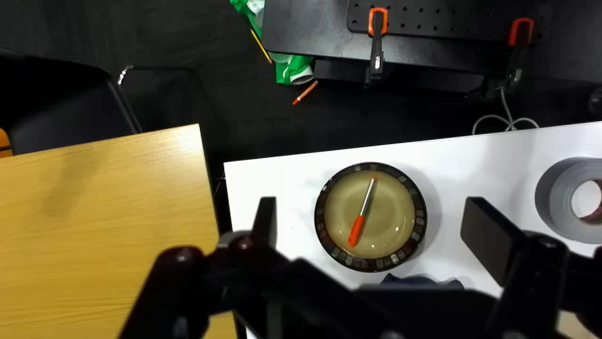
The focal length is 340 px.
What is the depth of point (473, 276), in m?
0.675
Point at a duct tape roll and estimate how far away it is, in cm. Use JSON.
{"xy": [562, 202], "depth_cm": 58.2}
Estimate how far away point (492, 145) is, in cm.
64.0
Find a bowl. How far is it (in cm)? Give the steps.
Location: (392, 211)
Opposite edges: (314, 217), (426, 217)
Size in pixels = 426 - 314 = 112 px
Real size ~ 19.9 cm
Depth = focal length * real size / size in pixels = 340 * 19.9 / 112 = 60.4 cm
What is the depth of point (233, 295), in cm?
11.5
